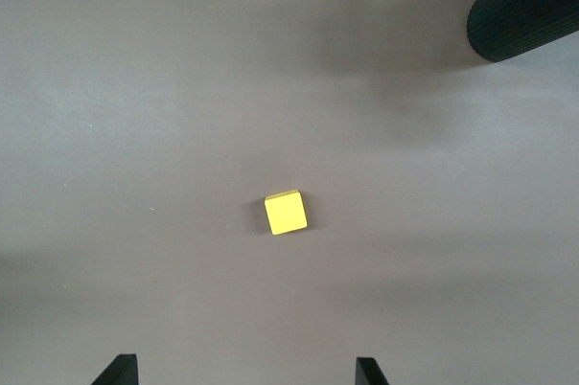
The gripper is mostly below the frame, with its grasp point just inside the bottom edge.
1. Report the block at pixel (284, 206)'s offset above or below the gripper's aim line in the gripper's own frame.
Up by 2.1 in.
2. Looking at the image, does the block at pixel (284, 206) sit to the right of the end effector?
Yes
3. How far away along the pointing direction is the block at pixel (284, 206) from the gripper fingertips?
About 13.7 in.
